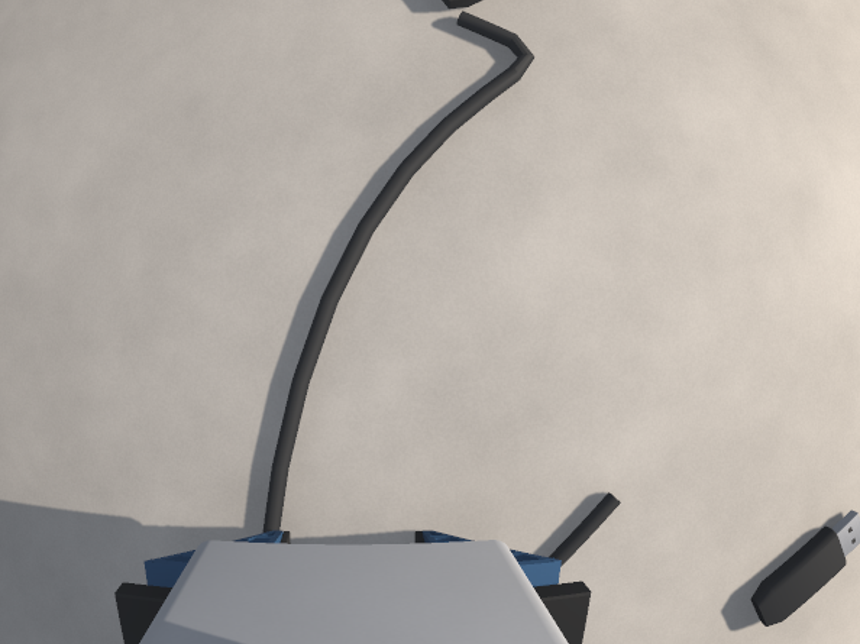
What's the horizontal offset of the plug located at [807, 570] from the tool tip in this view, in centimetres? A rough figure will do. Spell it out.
Fifteen centimetres to the right.

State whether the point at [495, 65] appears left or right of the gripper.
Right.

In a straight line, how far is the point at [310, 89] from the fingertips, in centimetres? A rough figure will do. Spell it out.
Fourteen centimetres.

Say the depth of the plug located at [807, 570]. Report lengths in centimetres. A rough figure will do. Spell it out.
Thirteen centimetres.

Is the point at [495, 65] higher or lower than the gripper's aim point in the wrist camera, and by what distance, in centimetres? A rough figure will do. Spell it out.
Fourteen centimetres up.

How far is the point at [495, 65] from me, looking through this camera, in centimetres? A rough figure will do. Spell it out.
Fifteen centimetres.

